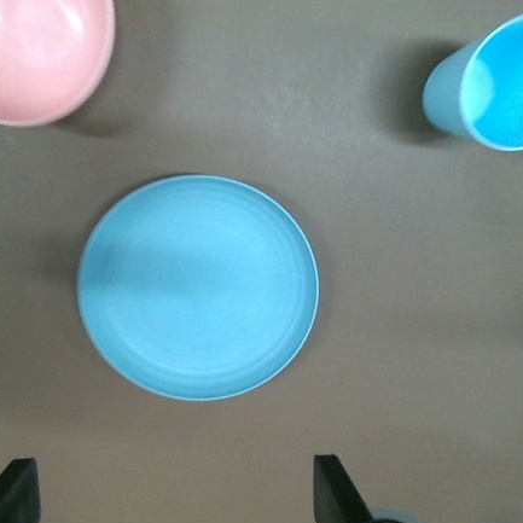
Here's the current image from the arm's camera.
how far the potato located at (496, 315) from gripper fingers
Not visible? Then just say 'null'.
null
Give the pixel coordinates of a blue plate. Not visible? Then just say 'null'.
(197, 288)
